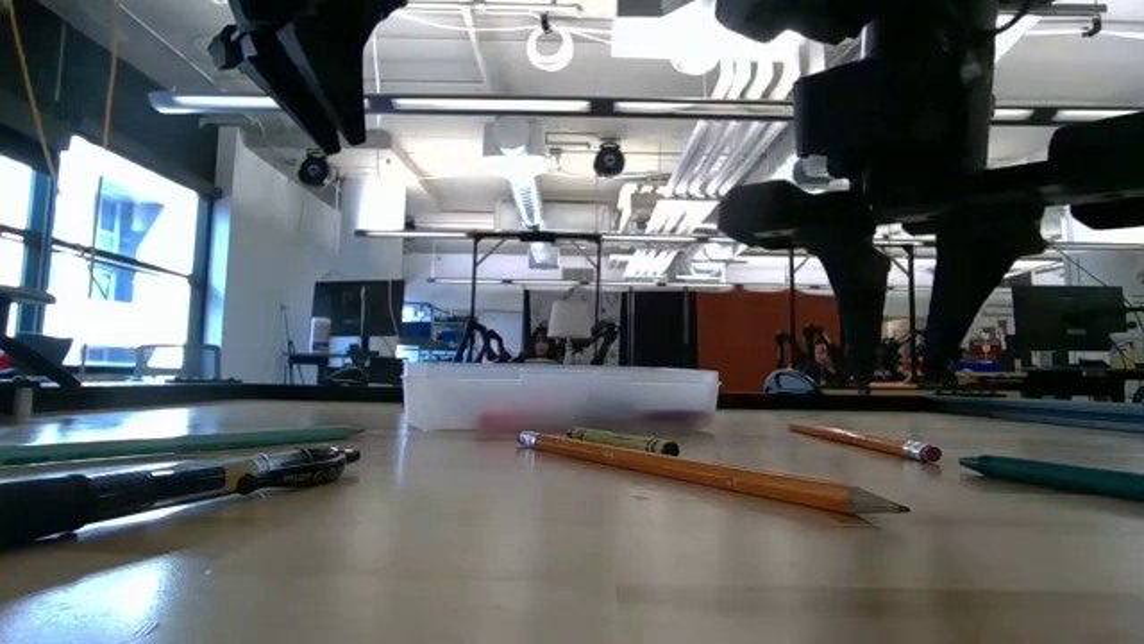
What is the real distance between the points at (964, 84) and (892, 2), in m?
0.10
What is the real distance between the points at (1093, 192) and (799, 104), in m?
0.12
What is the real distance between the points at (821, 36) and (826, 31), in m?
0.006
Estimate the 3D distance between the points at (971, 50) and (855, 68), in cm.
3.7
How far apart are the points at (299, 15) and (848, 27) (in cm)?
28.6
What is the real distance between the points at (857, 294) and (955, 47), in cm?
11.1
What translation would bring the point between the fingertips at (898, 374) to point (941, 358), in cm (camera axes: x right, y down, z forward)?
1.1, -0.8, -1.4
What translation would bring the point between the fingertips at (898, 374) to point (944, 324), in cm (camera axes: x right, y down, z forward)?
1.0, -2.3, -1.8
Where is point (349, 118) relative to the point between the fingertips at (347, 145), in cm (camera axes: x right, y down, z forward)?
1.2, -0.9, -2.8
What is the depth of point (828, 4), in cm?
26.2
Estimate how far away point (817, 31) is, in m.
0.28
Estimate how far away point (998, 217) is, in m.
0.23
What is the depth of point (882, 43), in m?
0.28
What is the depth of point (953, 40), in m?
0.21
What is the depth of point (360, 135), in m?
0.38
